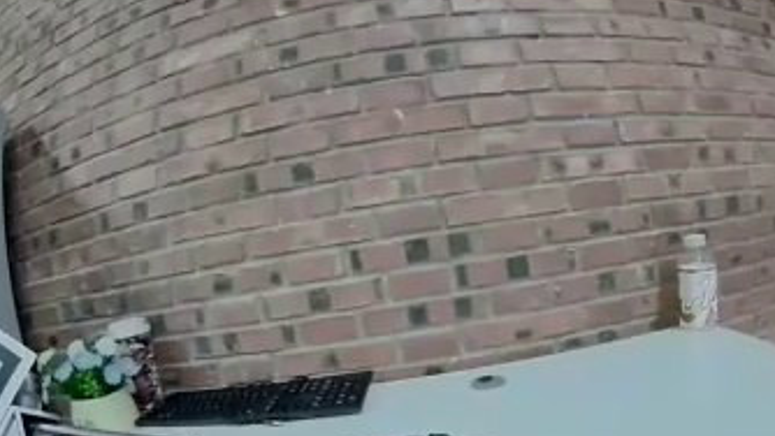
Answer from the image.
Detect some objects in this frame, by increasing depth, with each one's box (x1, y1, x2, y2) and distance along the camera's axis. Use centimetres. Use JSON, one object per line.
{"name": "black keyboard", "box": [139, 371, 374, 427], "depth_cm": 52.3}
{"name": "white plastic bottle", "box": [678, 232, 717, 327], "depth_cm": 55.0}

